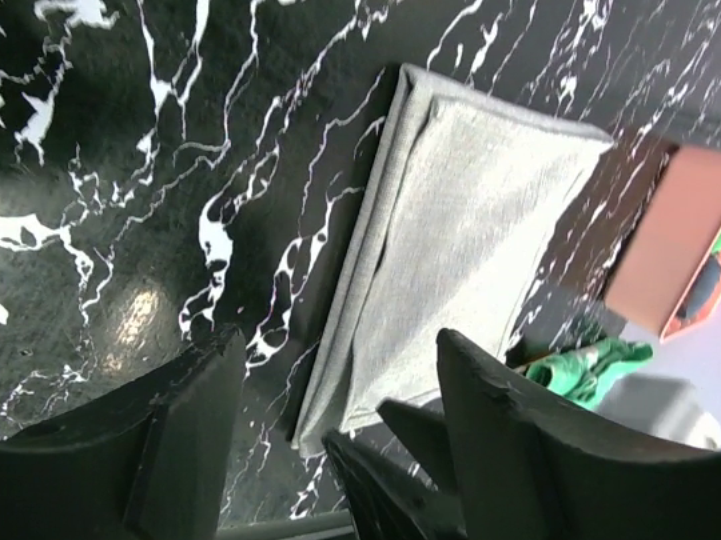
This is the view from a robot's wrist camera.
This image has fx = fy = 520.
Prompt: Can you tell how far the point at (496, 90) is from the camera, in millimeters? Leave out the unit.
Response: 326

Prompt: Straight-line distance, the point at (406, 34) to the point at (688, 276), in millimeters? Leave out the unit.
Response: 504

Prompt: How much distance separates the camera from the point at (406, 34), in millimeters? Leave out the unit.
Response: 255

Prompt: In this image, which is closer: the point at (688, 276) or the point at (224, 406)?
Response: point at (224, 406)

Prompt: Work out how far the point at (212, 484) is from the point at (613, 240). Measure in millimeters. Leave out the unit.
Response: 603

